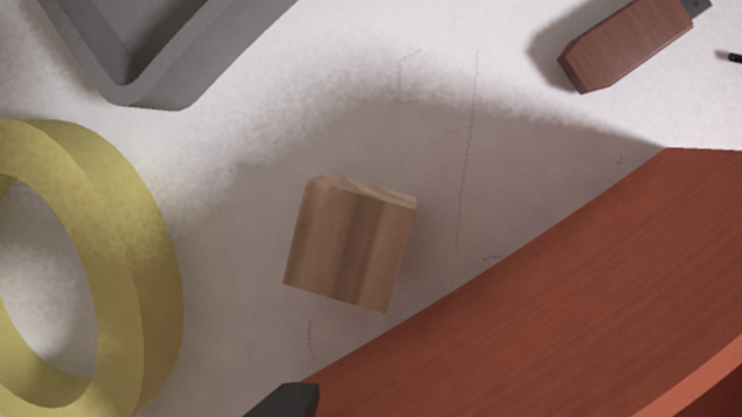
Relative to the jaws, the side-to-side position of the block @ x=349, y=241 is 1.3 cm to the left.
According to the wrist camera, the roll of tape @ x=109, y=254 sits relative to the claw's center line at 2.5 cm up.
Distance from the fingertips to pixel x=120, y=356: 7.9 cm.
